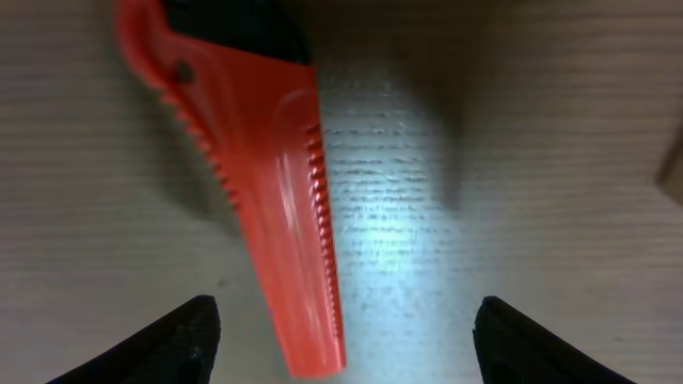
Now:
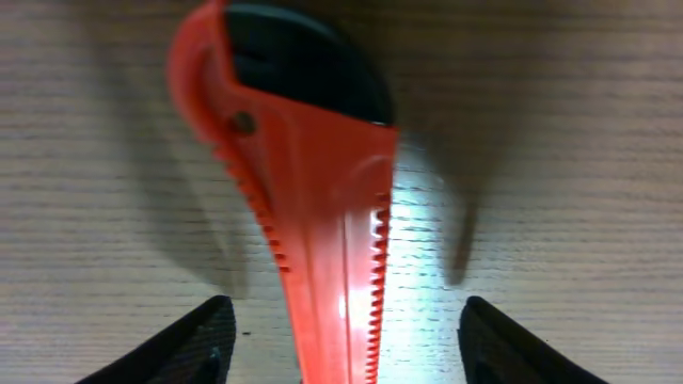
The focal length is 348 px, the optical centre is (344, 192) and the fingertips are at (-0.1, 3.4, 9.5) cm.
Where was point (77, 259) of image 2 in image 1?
[77, 197]
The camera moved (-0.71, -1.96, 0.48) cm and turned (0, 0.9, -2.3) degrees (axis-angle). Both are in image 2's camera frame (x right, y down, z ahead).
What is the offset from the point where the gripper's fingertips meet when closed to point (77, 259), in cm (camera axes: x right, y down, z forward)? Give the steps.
In image 1: (77, 197)
Lens distortion: small
Without the rotation = (77, 197) rotated by (0, -0.9, 2.3) degrees = (68, 186)
Parallax in y = 186 - 259 = -73 px
Pixels from centre = 186 - 192 = -6 px
Depth = (focal length * move down - pixels from centre * move ahead) / parallax = (348 * (-1.96) - (-6) * 0.48) / (-73) = (-682.08 - (-2.88)) / (-73) = -679.2 / (-73) = 9.3 cm
Right of the camera = (x - centre x) * depth / focal length = (77 - 344) * 9.3 / 348 = -7.1 cm
Down from the camera = (y - centre y) * depth / focal length = (259 - 192) * 9.3 / 348 = 1.8 cm
From the fingertips = (right, down, depth) - fingertips = (-7.1, 1.8, 9.3) - (-0.1, 3.4, 9.5) = (-7.0, -1.6, -0.2) cm
Between the fingers? no
